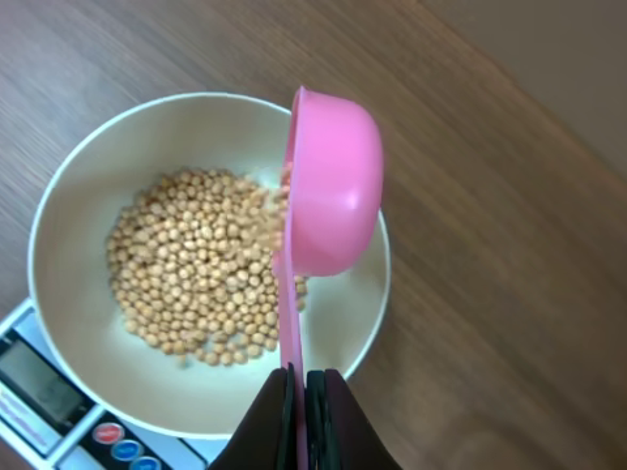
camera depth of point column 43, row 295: 18.0 centimeters
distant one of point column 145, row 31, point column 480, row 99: point column 480, row 99
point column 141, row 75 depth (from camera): 32.5 centimeters
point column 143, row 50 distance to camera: 33.2 centimeters
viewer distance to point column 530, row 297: 35.4 centimeters
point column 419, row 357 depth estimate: 31.6 centimeters
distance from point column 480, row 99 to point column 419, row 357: 24.8 centimeters
